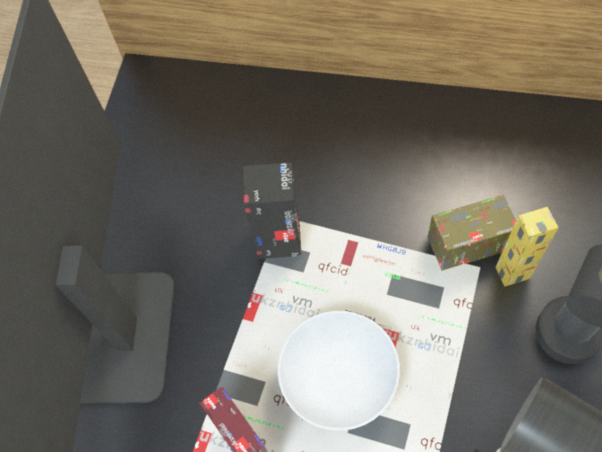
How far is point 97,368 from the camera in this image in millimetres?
1144

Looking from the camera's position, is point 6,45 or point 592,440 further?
point 6,45

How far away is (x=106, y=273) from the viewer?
4.004 feet

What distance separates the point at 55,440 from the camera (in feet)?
2.983

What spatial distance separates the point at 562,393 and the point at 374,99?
917mm

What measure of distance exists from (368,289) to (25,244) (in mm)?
562

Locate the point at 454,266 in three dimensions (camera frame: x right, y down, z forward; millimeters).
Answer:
(262, 69, 1195)

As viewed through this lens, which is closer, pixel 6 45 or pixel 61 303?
pixel 61 303

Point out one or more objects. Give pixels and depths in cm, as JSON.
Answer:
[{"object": "monitor", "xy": [38, 269], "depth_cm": 87.0}, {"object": "box", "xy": [526, 246], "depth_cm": 103.9}, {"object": "bowl", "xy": [339, 370], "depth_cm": 112.2}]

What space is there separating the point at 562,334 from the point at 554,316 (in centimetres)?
3.7

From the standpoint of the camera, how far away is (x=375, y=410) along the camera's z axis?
1.055 m

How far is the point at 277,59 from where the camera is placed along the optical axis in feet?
4.586

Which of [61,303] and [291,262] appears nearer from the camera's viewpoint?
[61,303]

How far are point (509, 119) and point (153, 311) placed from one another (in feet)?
2.426

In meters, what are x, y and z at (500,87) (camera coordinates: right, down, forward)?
(0.386, -0.269, 1.356)

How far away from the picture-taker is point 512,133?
4.315 ft

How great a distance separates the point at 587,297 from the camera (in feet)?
3.021

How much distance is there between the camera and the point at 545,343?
1.098 meters
